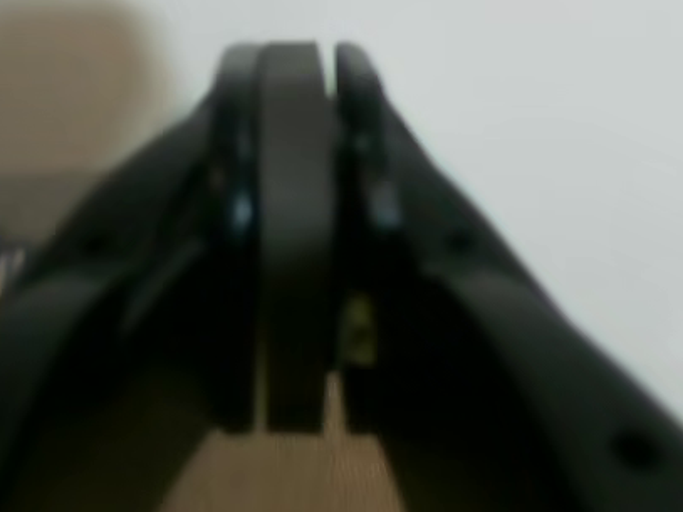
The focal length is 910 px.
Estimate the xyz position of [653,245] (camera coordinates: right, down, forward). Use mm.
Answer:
(52, -2, 158)

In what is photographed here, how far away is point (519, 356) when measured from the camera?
0.237 feet

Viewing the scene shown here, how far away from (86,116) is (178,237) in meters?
0.096

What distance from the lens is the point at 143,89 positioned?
0.171 meters

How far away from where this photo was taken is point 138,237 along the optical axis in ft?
0.284

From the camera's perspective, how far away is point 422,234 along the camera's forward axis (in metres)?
0.087

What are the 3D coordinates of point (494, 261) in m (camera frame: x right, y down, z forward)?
(0.014, 0.000, 0.085)

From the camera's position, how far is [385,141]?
0.099m

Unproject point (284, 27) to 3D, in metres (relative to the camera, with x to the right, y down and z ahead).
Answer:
(-0.011, -0.042, 0.163)

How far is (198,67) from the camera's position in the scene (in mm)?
168

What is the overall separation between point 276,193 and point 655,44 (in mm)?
85

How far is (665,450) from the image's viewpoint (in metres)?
0.066

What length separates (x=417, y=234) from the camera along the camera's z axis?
0.087 m

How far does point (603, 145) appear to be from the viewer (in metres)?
0.156
